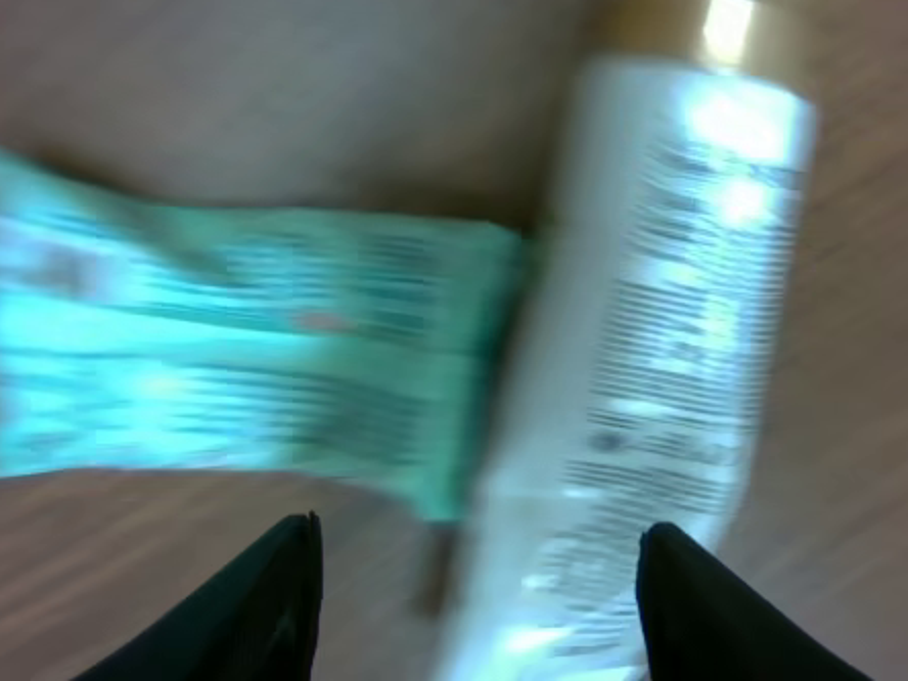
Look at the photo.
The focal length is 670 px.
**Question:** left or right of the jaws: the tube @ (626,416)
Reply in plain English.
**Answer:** Measured against the claw, the tube @ (626,416) lies right.

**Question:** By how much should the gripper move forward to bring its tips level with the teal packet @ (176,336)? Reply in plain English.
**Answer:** Depth-wise, along the approach, the teal packet @ (176,336) lies in front of the fingers by 9.0 cm.

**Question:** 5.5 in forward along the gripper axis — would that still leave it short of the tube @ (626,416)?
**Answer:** No

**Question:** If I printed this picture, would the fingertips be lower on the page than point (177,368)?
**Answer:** Yes.

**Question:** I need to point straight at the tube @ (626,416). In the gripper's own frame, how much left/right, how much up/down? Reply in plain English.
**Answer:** The alignment correction needed for the tube @ (626,416) in the gripper's own frame is 3.5 cm to the right and 2.0 cm down.

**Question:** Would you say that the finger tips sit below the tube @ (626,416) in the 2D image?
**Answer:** Yes.

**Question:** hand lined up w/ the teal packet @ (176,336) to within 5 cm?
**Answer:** No

